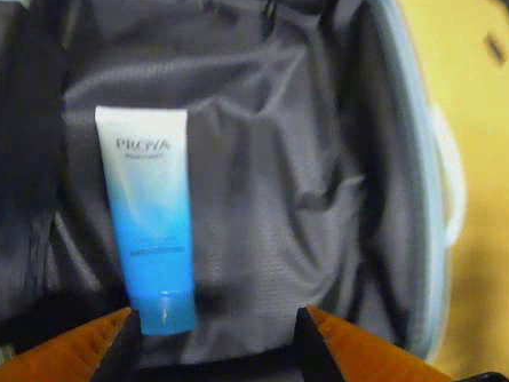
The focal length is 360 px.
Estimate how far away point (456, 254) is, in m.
0.289
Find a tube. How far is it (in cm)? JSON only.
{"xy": [142, 132], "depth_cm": 17.5}
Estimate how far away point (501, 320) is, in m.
0.326
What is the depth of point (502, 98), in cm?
36.6
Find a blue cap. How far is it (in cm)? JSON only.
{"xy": [167, 309], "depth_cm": 15.6}
